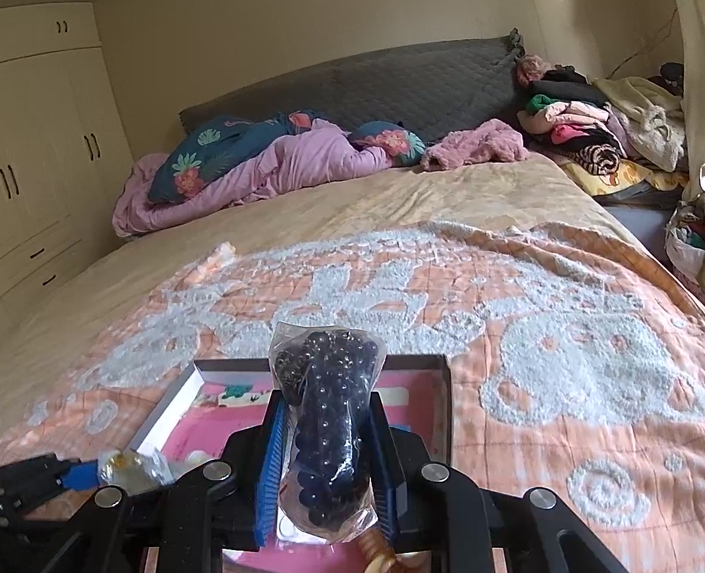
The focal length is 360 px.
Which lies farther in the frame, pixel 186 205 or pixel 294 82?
pixel 294 82

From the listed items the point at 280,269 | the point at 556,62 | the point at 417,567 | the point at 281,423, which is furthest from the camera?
the point at 556,62

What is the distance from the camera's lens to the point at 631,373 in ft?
0.94

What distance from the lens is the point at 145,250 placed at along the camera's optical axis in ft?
4.09

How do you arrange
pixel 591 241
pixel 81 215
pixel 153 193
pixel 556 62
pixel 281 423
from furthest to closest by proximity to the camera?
pixel 81 215 → pixel 556 62 → pixel 153 193 → pixel 591 241 → pixel 281 423

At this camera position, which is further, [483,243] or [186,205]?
[186,205]

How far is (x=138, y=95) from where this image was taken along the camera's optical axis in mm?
2208

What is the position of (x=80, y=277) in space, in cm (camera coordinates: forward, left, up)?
(120.4, 113.2, 6.0)

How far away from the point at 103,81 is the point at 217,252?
268.2 cm

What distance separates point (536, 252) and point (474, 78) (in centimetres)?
153.3

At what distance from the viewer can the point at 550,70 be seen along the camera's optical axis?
1.39 metres

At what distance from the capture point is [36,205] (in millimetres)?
1656

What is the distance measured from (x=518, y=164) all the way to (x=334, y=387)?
1278 millimetres

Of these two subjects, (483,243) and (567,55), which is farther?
(567,55)

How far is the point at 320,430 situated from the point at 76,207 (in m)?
2.78

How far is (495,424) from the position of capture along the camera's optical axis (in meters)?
0.29

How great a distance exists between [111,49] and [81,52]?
10.93 inches

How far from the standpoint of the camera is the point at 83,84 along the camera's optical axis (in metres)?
1.91

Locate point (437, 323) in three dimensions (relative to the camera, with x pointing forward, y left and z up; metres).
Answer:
(0.451, -0.109, -0.045)

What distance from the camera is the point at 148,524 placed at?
0.05m

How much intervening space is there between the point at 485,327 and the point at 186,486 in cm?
40.9

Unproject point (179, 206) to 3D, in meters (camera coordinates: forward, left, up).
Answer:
(1.471, 0.767, 0.370)

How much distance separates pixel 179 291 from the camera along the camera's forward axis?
0.68 metres
